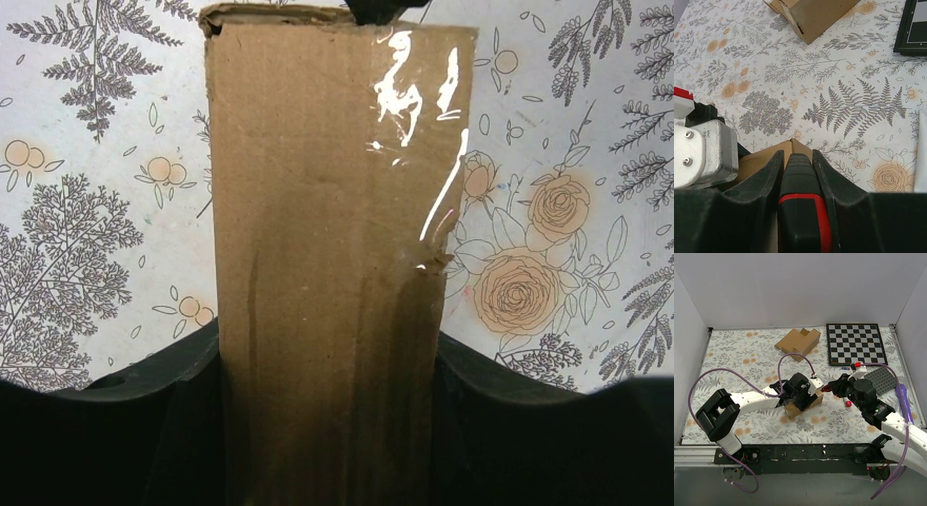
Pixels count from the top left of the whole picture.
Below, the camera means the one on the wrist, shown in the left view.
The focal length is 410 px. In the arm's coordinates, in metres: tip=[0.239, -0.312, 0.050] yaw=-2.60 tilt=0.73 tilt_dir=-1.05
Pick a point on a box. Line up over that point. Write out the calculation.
Box: at (327, 264)
Going straight down, the gripper lands at: (324, 306)
Gap right in the picture ~ -0.001 m
Gap up in the picture ~ 0.026 m
Picture right, in the arm's axes = (cos(yaw), sin(yaw)) = (cos(-2.60), sin(-2.60)) = (-0.857, -0.516)
Picture up, in the arm's axes = (-sin(yaw), cos(yaw)) = (0.516, -0.857)
Move = gap right * picture right + gap up * picture up = -0.001 * (-0.857, -0.516) + 0.026 * (0.516, -0.857) = (0.014, -0.022) m
New position = tip + move = (0.239, -0.312) + (0.014, -0.022) = (0.253, -0.334) m
Distance to move = sqrt(0.014**2 + (-0.022)**2) = 0.026 m
Already lined up (within 0.02 m)? 0.026 >= 0.02, so no
